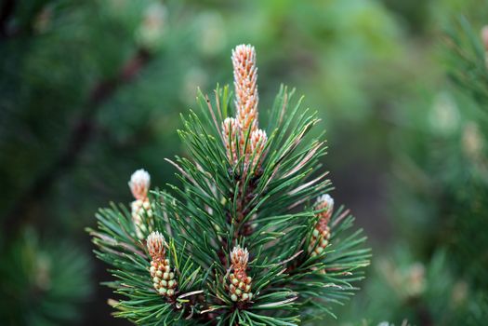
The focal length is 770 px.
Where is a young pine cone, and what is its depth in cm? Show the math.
Pixel: (141, 203)
Edges: (138, 169), (143, 238)
Span in pixels = sqrt((143 - 138)**2 + (238 - 169)**2) = 69 px
Actual span ~ 3.6 cm
Depth = focal length * actual span / span in pixels = 770 * 3.6 / 69 = 40.2 cm
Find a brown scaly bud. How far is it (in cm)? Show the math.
Pixel: (245, 87)
Edges: (243, 44), (244, 138)
Span in pixels = sqrt((244 - 243)**2 + (138 - 44)**2) = 94 px
Actual span ~ 4.7 cm
Depth = focal length * actual span / span in pixels = 770 * 4.7 / 94 = 38.5 cm
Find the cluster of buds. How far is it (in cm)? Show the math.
Pixel: (244, 111)
Edges: (244, 45), (245, 164)
Span in pixels = sqrt((245 - 244)**2 + (164 - 45)**2) = 119 px
Actual span ~ 6.0 cm
Depth = focal length * actual span / span in pixels = 770 * 6.0 / 119 = 38.8 cm
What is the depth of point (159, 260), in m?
0.374
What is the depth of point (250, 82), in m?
0.381
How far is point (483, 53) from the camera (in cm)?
49.9
